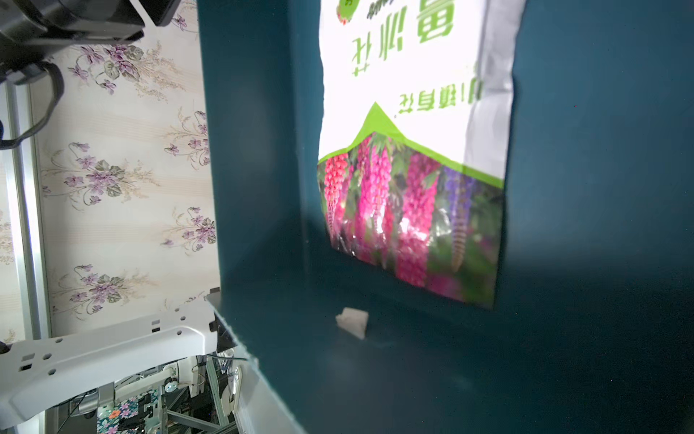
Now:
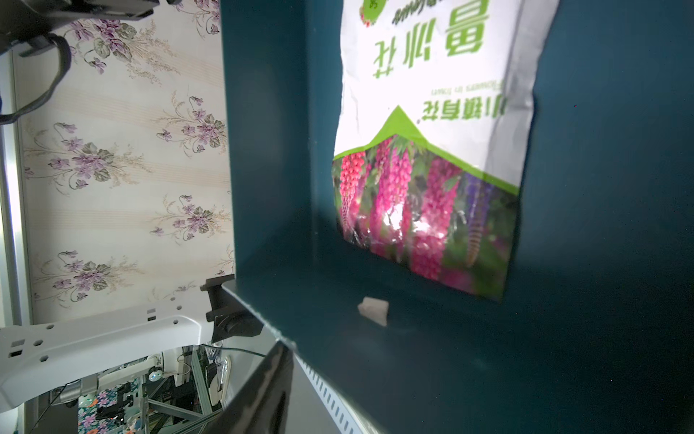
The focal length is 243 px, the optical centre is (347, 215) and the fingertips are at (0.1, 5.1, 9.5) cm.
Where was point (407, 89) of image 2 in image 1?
[384, 84]
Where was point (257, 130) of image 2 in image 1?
[240, 134]
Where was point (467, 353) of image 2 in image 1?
[451, 365]
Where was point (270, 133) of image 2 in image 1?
[254, 137]
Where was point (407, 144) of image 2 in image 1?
[386, 141]
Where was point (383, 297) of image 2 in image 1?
[364, 307]
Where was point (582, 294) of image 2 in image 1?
[579, 296]
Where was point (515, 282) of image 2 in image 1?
[506, 286]
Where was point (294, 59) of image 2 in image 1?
[277, 63]
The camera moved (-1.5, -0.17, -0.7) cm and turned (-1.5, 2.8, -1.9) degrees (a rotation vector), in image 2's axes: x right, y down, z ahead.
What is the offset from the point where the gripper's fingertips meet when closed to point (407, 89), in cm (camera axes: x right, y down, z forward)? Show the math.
In image 1: (384, 84)
Lens distortion: small
Without the rotation = (384, 84) rotated by (1.5, -2.8, 1.9) degrees = (377, 78)
Disparity in x = 377 - 407 = -30 px
Pixels from centre = 377 - 347 = 30 px
Depth = (focal length * move right - pixels from centre * move ahead) / disparity = (243 * (-1.5) - 30 * (-0.7)) / (-30) = (-364.5 - (-21)) / (-30) = -343.5 / (-30) = 11.4 cm
Right of the camera: about 2.8 cm
Down from the camera: about -5.5 cm
From the fingertips = (right, down, depth) - fingertips = (2.8, -5.5, 11.4) - (0.1, 5.1, 9.5) = (2.7, -10.6, 1.9) cm
Would the fingertips close on that exact spot? no
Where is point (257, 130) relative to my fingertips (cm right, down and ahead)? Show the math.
In image 1: (240, 134)
Lens distortion: small
Without the rotation = (240, 134) rotated by (1.5, -2.8, 1.9) degrees = (227, 121)
Disparity in x = 227 - 257 = -30 px
Pixels from centre = 227 - 347 = -120 px
Depth = (focal length * move right - pixels from centre * move ahead) / disparity = (243 * (-1.5) - (-120) * (-0.7)) / (-30) = (-364.5 - 84) / (-30) = -448.5 / (-30) = 14.9 cm
Right of the camera: about -5.5 cm
Down from the camera: about -4.9 cm
From the fingertips = (right, down, depth) - fingertips = (-5.5, -4.9, 14.9) - (0.1, 5.1, 9.5) = (-5.6, -10.0, 5.4) cm
Would the fingertips close on that exact spot? no
